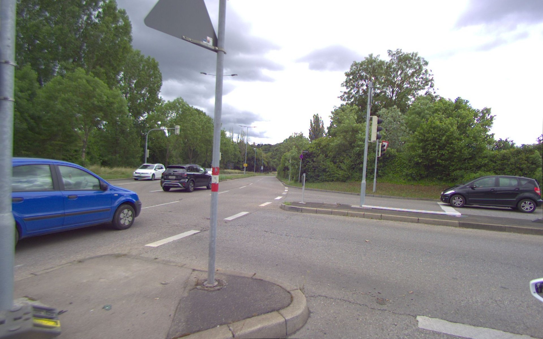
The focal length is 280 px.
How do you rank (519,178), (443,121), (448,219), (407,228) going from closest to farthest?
(407,228)
(448,219)
(519,178)
(443,121)

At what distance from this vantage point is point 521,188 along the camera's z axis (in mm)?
12455

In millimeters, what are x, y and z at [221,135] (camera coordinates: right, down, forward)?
(-12960, -8536, 68802)

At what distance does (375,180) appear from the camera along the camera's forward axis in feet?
67.1

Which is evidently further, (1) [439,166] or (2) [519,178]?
(1) [439,166]

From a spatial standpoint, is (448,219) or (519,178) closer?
(448,219)

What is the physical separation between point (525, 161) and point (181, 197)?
1842cm

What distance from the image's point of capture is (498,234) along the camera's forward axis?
6.78 metres

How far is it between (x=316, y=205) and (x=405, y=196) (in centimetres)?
1003

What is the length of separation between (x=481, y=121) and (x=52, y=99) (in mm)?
33580

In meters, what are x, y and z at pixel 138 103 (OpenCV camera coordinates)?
(-25.97, -12.51, 53.53)

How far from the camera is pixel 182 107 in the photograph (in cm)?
4138

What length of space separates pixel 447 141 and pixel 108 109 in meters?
27.5

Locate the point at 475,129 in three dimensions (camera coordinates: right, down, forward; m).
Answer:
(12.43, -2.50, 17.10)

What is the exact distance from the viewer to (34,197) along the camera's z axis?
471cm

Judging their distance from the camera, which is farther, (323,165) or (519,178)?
(323,165)

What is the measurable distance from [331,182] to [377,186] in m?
3.65

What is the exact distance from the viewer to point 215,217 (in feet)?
25.8

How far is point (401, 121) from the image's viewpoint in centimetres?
2160

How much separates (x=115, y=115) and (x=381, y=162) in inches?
987

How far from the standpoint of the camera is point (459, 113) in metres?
17.9

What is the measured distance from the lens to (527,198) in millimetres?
12328

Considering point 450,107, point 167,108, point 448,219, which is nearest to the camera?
point 448,219
